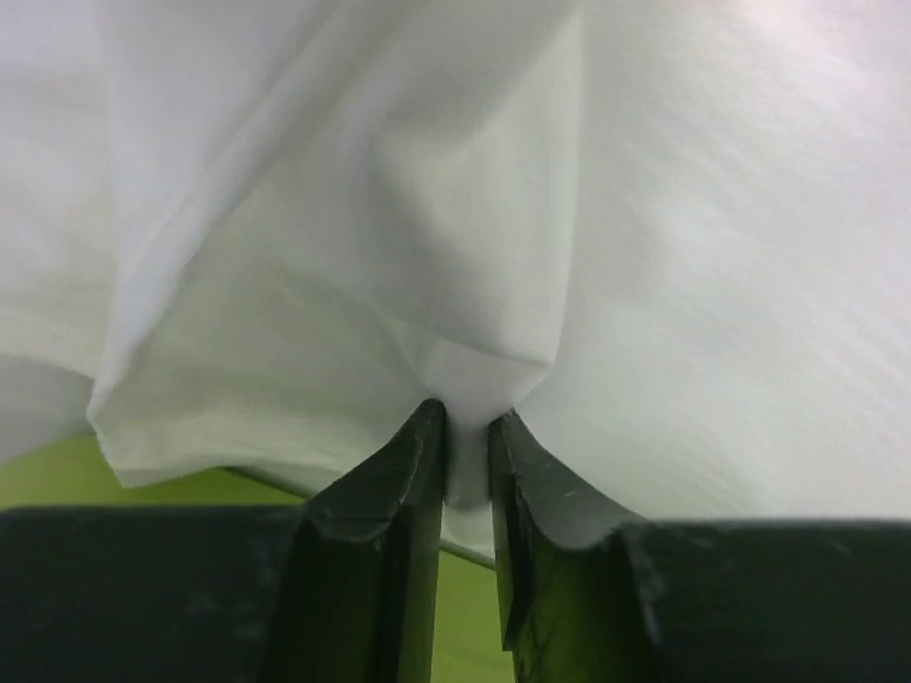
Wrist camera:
| the cloth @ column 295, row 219 forward offset from fingertips along the gripper's pointing direction | 2 centimetres |
| the cloth L/R of the jaws | left |
